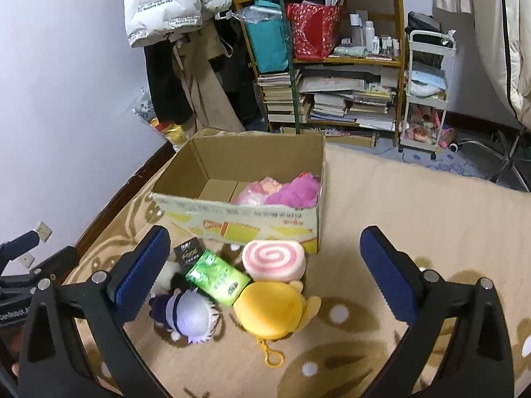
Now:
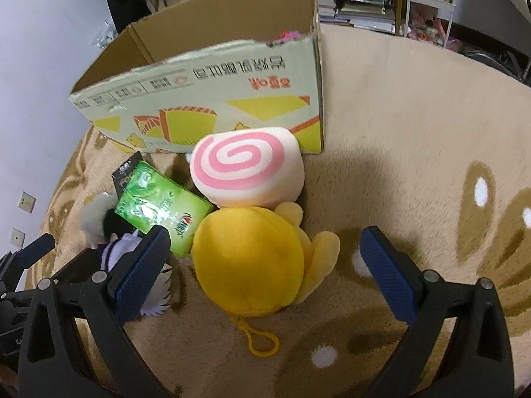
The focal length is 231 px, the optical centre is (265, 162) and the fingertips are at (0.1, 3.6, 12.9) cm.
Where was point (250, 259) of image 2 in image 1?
[273, 307]
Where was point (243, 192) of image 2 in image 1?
[272, 274]
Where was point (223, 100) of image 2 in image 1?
[266, 225]
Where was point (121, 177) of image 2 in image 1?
[183, 252]
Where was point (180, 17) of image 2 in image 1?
[230, 146]
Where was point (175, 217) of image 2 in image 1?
[228, 284]
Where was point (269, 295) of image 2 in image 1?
[281, 326]
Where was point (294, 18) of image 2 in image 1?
[308, 164]
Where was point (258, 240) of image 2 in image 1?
[277, 297]
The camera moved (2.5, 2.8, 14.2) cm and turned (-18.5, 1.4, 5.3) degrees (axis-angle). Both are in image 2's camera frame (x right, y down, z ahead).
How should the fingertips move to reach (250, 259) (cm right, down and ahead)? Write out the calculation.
In image 1: (273, 307)
Lens distortion: too large to triangulate
Depth ≈ 12.3 cm
Right of the camera ≈ -0.9 cm
Down from the camera ≈ 5.5 cm
From the fingertips = (right, down, depth) - fingertips = (-0.9, 5.5, 12.3) - (0.1, 3.6, 12.9) = (-1.0, 1.9, -0.6) cm
Is that point where the fingertips would close? maybe
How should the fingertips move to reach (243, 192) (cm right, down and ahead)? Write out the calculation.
In image 1: (272, 274)
Lens distortion: too large to triangulate
Depth ≈ 14.3 cm
Right of the camera = (x - centre x) × depth / focal length = (243 - 265) × 14.3 / 231 = -1.4 cm
Down from the camera = (y - centre y) × depth / focal length = (192 - 162) × 14.3 / 231 = 1.9 cm
From the fingertips = (right, down, depth) - fingertips = (-1.4, 1.9, 14.3) - (0.1, 3.6, 12.9) = (-1.5, -1.7, 1.4) cm
Is that point where the fingertips would close? no
